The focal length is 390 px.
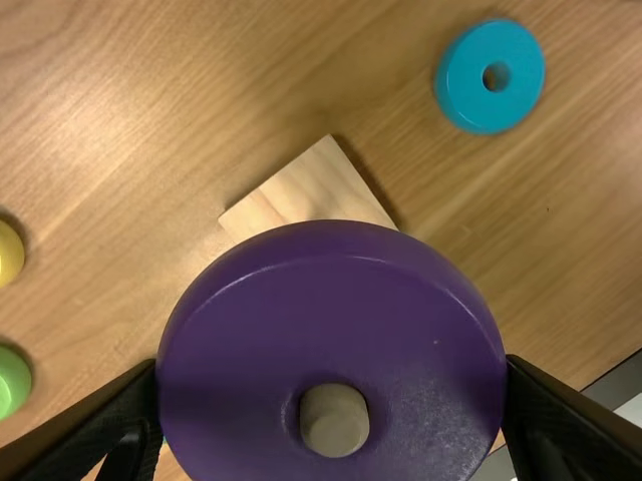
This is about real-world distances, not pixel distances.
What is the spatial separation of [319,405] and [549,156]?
24.8 cm

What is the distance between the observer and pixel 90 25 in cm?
22.0

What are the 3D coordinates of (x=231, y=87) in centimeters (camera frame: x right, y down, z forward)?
(-5.6, -9.0, 23.3)

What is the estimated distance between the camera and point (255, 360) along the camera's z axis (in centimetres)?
8.0

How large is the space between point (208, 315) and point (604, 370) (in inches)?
13.35

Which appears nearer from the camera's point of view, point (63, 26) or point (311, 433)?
point (311, 433)

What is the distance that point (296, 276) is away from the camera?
0.08 meters

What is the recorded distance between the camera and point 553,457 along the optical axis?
0.06 metres

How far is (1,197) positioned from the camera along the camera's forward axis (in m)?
0.24

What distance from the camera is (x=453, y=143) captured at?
250mm

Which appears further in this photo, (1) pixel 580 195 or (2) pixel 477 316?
(1) pixel 580 195

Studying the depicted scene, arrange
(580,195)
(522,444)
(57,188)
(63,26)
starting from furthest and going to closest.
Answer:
1. (580,195)
2. (57,188)
3. (63,26)
4. (522,444)

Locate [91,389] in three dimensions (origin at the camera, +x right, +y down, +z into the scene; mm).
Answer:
(-167, 108, 278)

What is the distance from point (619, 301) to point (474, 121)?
183 millimetres

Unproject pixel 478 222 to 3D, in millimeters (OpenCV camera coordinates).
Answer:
(104, -11, 264)

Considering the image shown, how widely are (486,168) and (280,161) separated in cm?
13.3

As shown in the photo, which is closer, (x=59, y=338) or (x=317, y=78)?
(x=317, y=78)

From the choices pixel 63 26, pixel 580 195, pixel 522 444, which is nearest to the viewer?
pixel 522 444

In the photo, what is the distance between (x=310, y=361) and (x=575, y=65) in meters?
0.26

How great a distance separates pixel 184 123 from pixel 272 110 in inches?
2.13

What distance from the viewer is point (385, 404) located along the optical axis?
0.08m

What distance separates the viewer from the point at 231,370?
0.265 ft

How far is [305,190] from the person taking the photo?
23.3cm
